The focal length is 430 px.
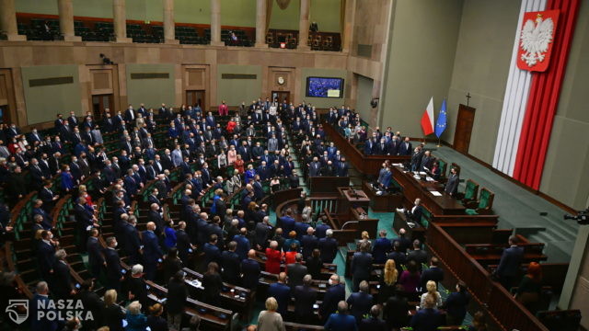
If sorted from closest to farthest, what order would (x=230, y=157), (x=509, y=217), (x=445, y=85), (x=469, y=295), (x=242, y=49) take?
1. (x=469, y=295)
2. (x=509, y=217)
3. (x=230, y=157)
4. (x=445, y=85)
5. (x=242, y=49)

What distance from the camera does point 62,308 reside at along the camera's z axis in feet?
20.6

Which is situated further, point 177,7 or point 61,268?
point 177,7

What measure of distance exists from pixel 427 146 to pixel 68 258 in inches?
593

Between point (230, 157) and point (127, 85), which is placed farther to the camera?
point (127, 85)

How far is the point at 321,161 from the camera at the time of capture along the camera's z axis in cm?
1460

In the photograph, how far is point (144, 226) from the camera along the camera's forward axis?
31.4 feet

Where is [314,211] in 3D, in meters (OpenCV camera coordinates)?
(0.60, 1.41, 13.14)

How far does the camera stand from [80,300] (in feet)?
19.5

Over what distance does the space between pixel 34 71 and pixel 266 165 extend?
33.0 ft

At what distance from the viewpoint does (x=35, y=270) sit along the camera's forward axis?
25.0 feet

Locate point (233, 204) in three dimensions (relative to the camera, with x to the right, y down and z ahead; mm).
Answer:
(-1620, 1036, 11430)

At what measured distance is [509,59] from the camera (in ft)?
48.3

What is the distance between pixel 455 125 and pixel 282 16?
12771mm

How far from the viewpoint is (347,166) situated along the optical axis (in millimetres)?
14477

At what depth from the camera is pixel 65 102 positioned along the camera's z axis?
706 inches

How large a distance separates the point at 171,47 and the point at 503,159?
15658 mm

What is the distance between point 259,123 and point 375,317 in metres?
14.1

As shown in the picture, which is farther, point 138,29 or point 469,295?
point 138,29

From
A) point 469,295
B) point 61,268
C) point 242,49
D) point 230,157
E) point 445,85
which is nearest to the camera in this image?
point 61,268

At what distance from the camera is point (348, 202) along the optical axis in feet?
40.1

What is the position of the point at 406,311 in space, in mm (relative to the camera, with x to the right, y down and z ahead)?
(1729, 2256, 6676)

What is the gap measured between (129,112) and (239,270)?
11907mm
